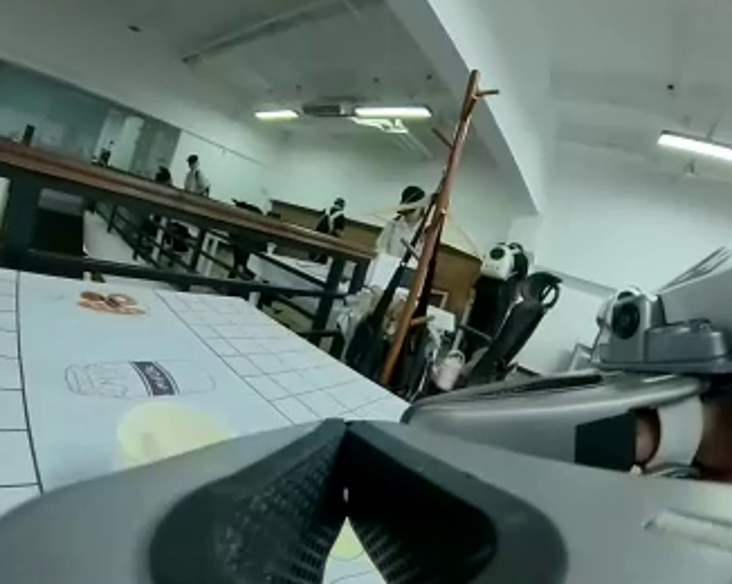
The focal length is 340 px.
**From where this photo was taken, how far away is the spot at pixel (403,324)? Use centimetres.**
99.4

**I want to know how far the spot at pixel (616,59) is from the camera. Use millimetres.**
1847

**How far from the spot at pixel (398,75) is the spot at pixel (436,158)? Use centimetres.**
105.0

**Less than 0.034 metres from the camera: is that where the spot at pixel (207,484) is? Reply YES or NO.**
NO

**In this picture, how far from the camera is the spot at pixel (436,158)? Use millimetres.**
3609

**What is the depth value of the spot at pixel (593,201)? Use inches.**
119.4

